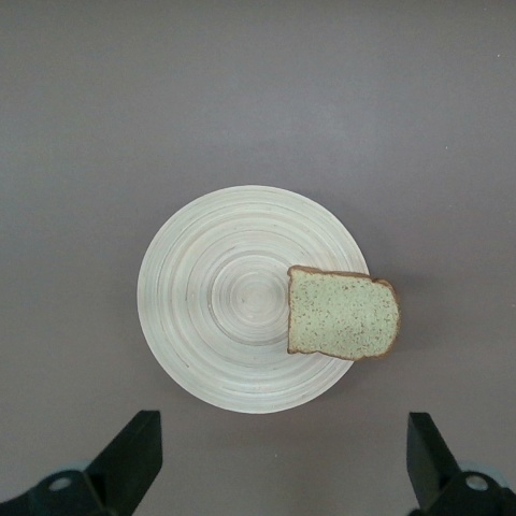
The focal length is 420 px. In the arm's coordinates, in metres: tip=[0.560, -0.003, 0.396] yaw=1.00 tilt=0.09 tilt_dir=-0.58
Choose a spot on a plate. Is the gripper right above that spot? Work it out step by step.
Plate: pixel (213, 282)
Spot straight below the gripper: (305, 257)
Offset right in the picture ≈ -0.120 m
Offset up in the picture ≈ -0.031 m
Picture right, in the arm's axes = (cos(yaw), sin(yaw)) = (cos(1.00), sin(1.00)) = (0.540, 0.841)
Picture up, in the arm's axes = (-sin(yaw), cos(yaw)) = (-0.841, 0.540)
Move = offset right × picture right + offset up × picture up = -0.120 × (0.540, 0.841) + (-0.031) × (-0.841, 0.540) = (-0.039, -0.118) m
Goal = tip + move = (0.560, -0.003) + (-0.039, -0.118) = (0.521, -0.121) m
Length of the move = √((-0.039)² + (-0.118)²) = 0.124 m
Lined up (within 0.02 m)? 0.124 ≥ 0.02, so no
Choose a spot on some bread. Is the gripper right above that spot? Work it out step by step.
Bread: pixel (344, 316)
Spot straight below the gripper: (305, 257)
Offset right in the picture ≈ 0.048 m
Offset up in the picture ≈ -0.069 m
Picture right, in the arm's axes = (cos(yaw), sin(yaw)) = (cos(1.00), sin(1.00)) = (0.540, 0.841)
Picture up, in the arm's axes = (-sin(yaw), cos(yaw)) = (-0.841, 0.540)
Move = offset right × picture right + offset up × picture up = 0.048 × (0.540, 0.841) + (-0.069) × (-0.841, 0.540) = (0.084, 0.003) m
Goal = tip + move = (0.560, -0.003) + (0.084, 0.003) = (0.644, 0.000) m
Length of the move = √(0.084² + 0.003²) = 0.084 m
Lined up (within 0.02 m)? 0.084 ≥ 0.02, so no
